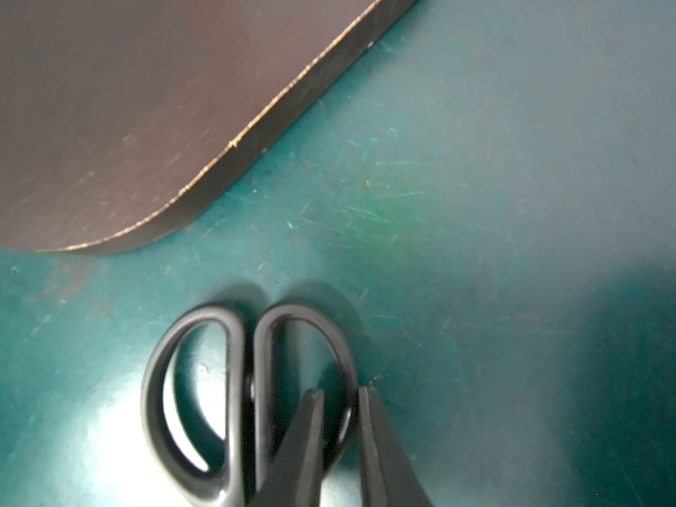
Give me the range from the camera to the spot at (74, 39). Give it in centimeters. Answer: The camera is 8 centimeters from the spot at (74, 39).
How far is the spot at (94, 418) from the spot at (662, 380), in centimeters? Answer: My estimate is 20 centimeters.
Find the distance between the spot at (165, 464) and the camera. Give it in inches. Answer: 3 inches or so.
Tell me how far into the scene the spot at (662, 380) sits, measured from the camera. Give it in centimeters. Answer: Around 10 centimeters.
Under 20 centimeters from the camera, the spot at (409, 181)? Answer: Yep
